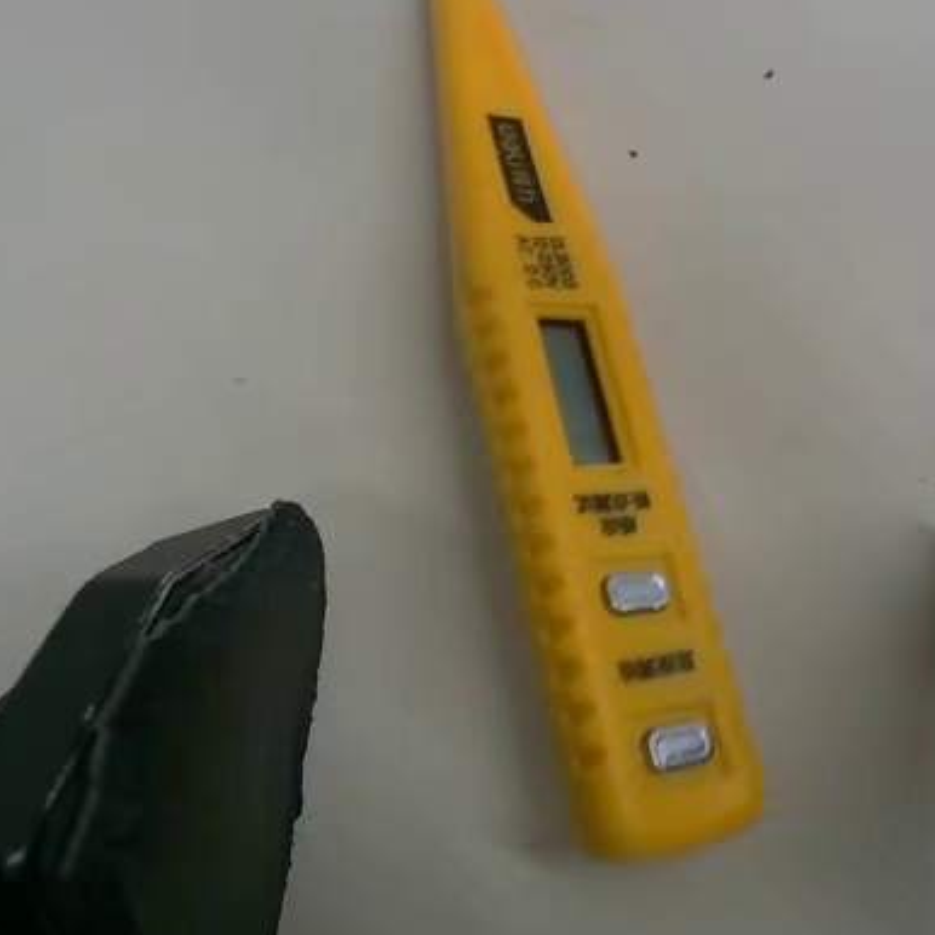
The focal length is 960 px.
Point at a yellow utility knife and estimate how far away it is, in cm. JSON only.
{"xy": [664, 773], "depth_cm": 8.9}
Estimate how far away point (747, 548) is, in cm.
10.5
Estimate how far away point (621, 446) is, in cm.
9.9
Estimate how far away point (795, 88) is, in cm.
12.5
